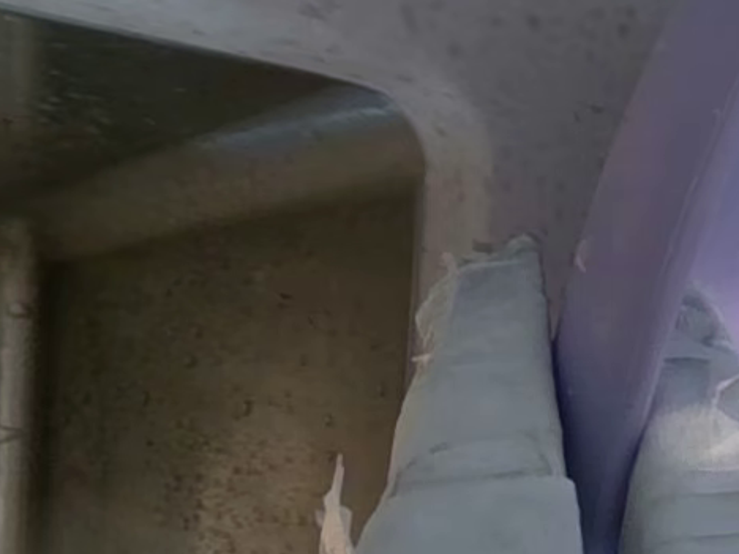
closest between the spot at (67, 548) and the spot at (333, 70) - The spot at (333, 70)
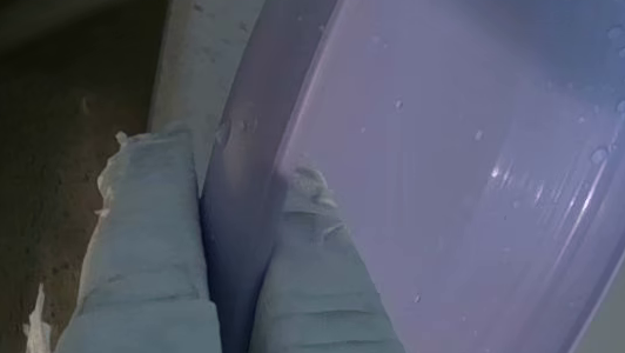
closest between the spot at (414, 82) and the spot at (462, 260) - The spot at (414, 82)
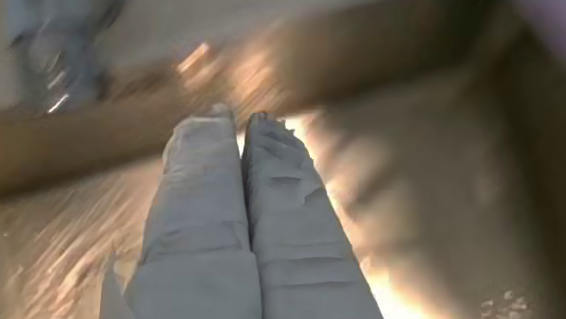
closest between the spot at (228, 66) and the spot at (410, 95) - The spot at (228, 66)
